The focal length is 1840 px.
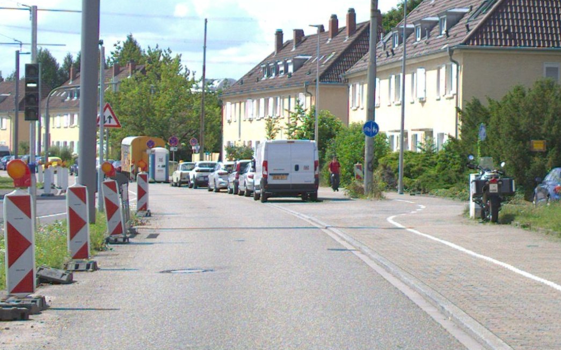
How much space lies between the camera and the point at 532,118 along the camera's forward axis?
66.6 meters

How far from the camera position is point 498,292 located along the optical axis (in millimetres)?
20183

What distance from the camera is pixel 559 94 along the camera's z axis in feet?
217

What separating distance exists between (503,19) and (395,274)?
54510 millimetres

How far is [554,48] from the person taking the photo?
76.8 m

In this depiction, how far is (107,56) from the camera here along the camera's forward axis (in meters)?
42.1

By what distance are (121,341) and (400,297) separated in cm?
513

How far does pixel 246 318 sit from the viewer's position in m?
17.1

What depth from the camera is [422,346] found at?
14.9m

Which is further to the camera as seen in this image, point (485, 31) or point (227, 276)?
point (485, 31)

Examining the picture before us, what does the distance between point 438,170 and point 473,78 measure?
5.72 meters

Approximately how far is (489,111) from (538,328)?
56.5 meters

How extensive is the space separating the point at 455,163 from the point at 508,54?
20.0ft

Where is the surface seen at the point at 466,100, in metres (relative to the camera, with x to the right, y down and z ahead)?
(7.96, -3.18, 78.56)

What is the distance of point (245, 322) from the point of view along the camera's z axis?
54.8ft

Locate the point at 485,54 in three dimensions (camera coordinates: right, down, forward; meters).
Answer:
(8.51, -4.97, 76.48)

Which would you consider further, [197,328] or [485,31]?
[485,31]

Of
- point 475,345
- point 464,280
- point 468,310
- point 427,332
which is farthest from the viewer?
point 464,280

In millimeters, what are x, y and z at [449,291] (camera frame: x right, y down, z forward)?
(1854, 1271, 20111)

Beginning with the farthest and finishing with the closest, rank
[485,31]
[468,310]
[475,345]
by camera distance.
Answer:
[485,31], [468,310], [475,345]

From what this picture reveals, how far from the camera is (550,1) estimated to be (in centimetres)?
7789

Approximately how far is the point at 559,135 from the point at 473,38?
12861 millimetres
